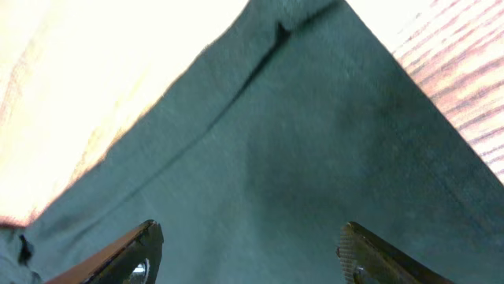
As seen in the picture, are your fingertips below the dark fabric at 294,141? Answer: Yes.
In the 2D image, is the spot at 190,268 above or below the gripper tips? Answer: In the 2D image, the spot at 190,268 is below the gripper tips.
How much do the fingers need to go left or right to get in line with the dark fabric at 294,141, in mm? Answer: It's 26mm to the right.
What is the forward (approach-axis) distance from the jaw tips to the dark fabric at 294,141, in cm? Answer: Estimated 6.6cm.
